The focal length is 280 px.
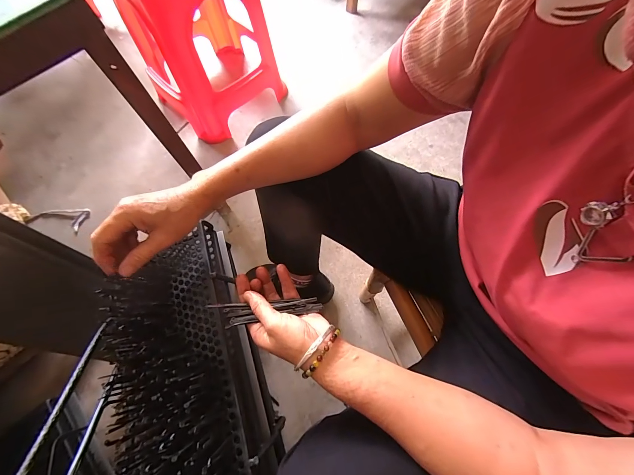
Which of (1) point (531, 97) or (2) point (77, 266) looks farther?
(2) point (77, 266)

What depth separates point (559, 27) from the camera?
171 millimetres

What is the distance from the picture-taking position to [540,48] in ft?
0.596

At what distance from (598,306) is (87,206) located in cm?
123.0

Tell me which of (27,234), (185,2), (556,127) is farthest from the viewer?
(185,2)

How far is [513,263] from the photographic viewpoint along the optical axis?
0.830 feet

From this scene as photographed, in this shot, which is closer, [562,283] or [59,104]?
[562,283]

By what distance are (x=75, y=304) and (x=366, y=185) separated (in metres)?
0.549

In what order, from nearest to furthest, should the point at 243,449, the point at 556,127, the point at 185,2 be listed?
the point at 556,127 → the point at 243,449 → the point at 185,2

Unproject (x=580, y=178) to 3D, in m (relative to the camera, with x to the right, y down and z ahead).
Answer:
(0.185, -0.041, 0.195)

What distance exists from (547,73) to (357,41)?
4.222 feet

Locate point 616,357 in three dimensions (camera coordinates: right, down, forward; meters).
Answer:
(0.209, 0.084, 0.194)

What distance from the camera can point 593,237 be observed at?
20.7 cm

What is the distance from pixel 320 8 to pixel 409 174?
4.458 ft

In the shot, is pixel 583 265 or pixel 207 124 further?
pixel 207 124

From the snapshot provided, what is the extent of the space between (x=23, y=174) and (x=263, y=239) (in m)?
0.915

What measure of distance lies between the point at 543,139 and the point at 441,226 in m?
0.225

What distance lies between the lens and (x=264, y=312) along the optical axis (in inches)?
12.08

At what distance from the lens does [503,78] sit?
0.669 feet

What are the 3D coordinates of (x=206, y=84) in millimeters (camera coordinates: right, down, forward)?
(-350, -484, 879)

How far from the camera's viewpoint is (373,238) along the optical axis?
47.1cm

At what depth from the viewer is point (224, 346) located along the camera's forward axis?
0.339 meters

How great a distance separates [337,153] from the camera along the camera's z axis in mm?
357
